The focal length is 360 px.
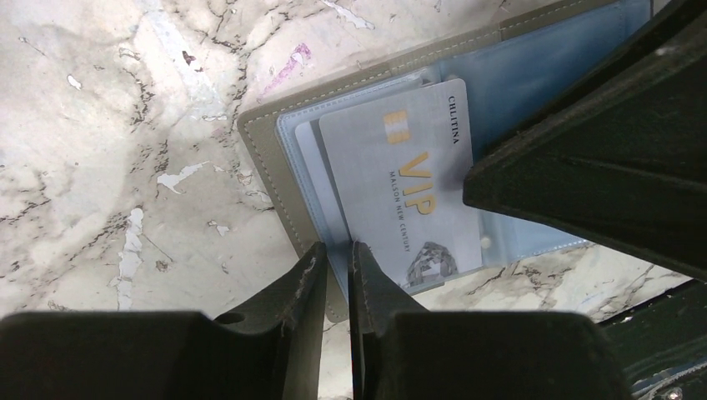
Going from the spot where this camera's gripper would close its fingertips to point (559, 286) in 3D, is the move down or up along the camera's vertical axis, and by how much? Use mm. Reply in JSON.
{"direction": "down", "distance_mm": 24}

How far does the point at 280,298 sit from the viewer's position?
8.6 cm

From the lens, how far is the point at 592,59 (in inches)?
5.29

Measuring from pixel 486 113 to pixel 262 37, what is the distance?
0.282ft

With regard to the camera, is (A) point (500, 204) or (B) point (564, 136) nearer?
(B) point (564, 136)

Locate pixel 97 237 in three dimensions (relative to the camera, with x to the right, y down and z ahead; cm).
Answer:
(-10.4, 1.3, 14.3)

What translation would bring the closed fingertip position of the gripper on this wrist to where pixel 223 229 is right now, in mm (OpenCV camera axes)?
(-48, -8, 0)

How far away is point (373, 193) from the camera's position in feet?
0.463

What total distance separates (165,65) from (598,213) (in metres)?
0.149

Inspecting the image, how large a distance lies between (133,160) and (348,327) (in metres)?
0.118

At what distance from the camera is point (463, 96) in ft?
0.430

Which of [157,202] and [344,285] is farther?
[344,285]

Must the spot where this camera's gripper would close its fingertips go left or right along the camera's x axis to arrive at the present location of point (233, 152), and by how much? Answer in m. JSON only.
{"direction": "left", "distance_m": 0.040}

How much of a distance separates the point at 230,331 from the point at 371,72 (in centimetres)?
11.4

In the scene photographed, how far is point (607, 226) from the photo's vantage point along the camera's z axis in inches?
4.24

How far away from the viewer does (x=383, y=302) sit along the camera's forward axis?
8.3cm

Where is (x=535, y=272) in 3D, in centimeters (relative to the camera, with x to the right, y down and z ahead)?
(9.0, 3.4, 18.1)

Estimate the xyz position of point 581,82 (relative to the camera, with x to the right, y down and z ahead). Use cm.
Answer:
(7.3, -4.0, 11.7)

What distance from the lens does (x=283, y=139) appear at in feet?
0.443

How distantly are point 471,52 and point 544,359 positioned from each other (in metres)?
0.124

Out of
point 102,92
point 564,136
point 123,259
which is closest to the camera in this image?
point 564,136

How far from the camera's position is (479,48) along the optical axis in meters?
0.132

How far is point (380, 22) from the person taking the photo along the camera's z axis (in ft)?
0.420

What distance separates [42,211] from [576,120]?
187 mm

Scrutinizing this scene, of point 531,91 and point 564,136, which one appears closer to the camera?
point 564,136

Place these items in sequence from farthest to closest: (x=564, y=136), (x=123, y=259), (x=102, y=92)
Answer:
(x=123, y=259), (x=102, y=92), (x=564, y=136)

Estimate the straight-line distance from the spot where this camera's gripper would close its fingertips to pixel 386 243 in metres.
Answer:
0.020
